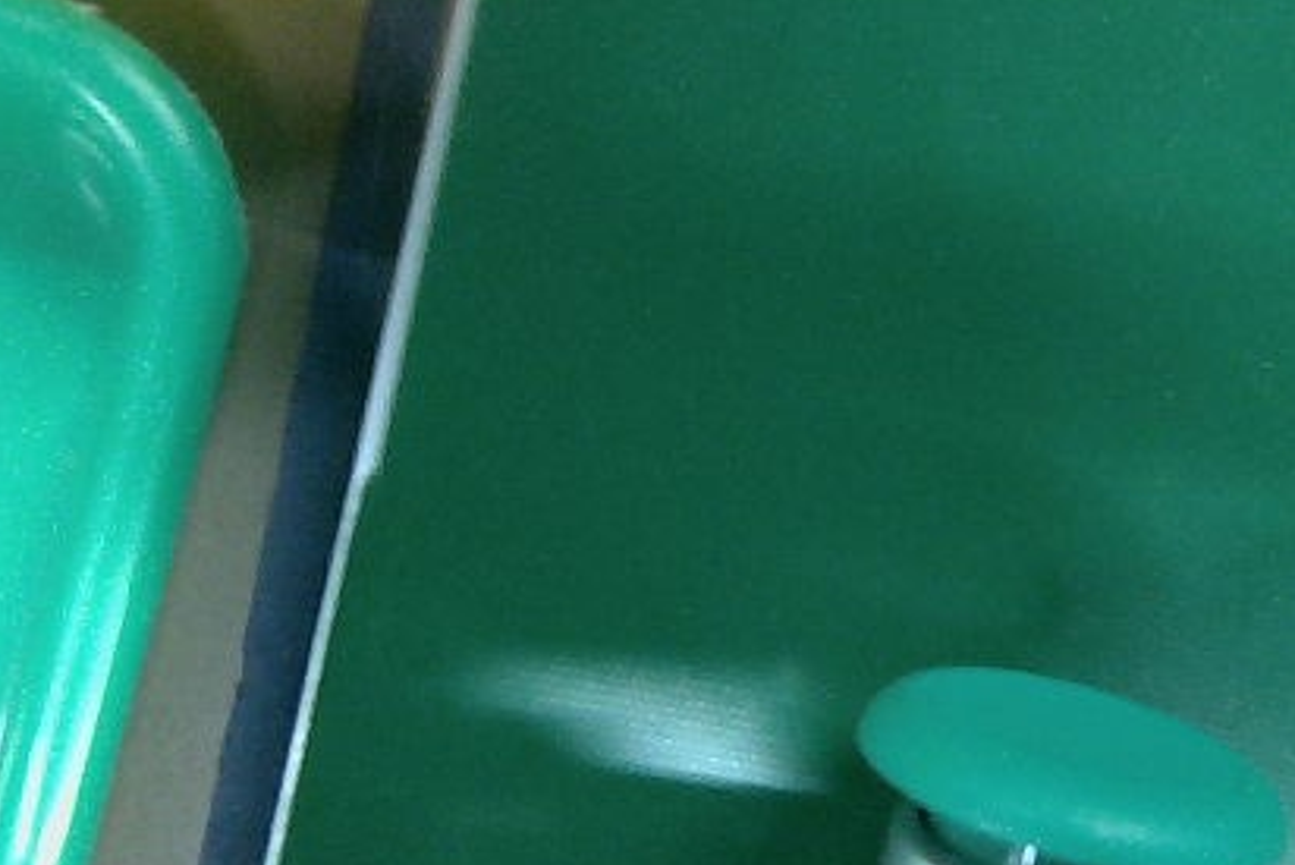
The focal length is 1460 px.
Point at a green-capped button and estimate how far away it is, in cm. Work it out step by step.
Position in the image: (1048, 762)
Edges: (872, 705), (1283, 846)
Span in the image = sqrt((1283 - 872)**2 + (846 - 705)**2) = 435 px
Actual span ~ 3.9 cm
Depth = focal length * actual span / span in the image = 1460 * 3.9 / 435 = 13.1 cm
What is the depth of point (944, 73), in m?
0.142
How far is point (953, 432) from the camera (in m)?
0.149
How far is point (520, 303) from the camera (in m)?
0.140
